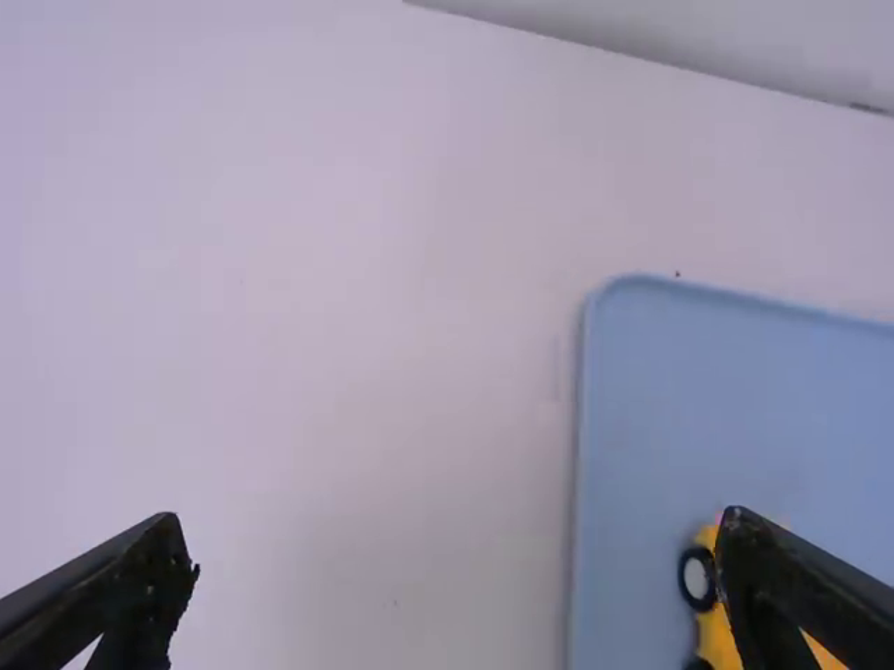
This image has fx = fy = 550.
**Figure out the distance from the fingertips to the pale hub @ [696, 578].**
214 millimetres

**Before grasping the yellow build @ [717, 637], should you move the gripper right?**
yes

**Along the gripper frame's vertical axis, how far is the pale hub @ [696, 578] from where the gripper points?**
down by 141 millimetres

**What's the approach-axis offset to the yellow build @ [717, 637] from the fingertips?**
88 millimetres

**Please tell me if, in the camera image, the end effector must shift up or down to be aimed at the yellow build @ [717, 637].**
down

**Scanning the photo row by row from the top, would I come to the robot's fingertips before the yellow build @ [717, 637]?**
yes

